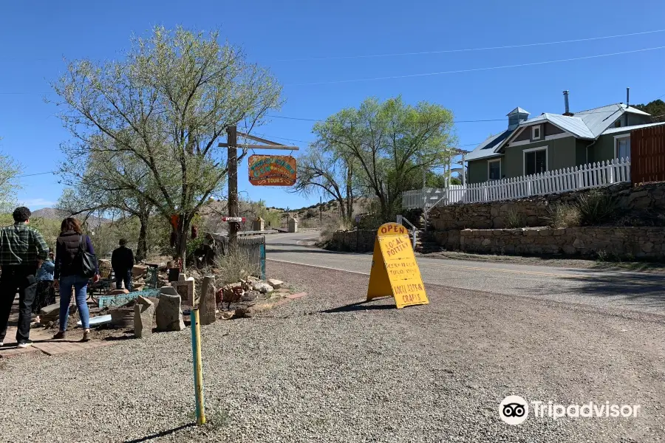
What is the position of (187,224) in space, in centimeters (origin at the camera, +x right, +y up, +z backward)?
(-332, -8, -1095)

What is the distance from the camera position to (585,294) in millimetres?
8609

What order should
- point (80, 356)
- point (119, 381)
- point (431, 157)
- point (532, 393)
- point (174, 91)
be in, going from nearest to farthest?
point (532, 393) → point (119, 381) → point (80, 356) → point (174, 91) → point (431, 157)

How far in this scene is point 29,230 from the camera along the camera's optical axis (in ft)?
20.3

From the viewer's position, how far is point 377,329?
6164mm

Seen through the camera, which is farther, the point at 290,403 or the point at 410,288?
the point at 410,288

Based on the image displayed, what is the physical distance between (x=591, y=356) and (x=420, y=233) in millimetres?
18500

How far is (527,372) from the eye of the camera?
4.39 m

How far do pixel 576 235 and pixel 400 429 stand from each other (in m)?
14.8

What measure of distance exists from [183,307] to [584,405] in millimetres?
6776

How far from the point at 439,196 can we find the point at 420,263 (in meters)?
9.21

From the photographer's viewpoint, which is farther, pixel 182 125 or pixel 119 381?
pixel 182 125

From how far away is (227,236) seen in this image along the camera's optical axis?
13.3 m

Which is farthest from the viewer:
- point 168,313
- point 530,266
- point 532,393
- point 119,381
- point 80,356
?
point 530,266

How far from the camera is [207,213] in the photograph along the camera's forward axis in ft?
47.1

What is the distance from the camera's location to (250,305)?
8.48 metres

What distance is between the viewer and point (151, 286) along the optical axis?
996 cm

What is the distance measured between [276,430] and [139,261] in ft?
47.6

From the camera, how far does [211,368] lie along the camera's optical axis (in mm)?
5000

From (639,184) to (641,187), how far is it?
1.62ft

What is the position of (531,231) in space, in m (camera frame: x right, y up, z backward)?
(7.32, -0.37, -17.61)

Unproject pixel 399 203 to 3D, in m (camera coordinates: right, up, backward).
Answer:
(3.71, 1.01, -26.58)
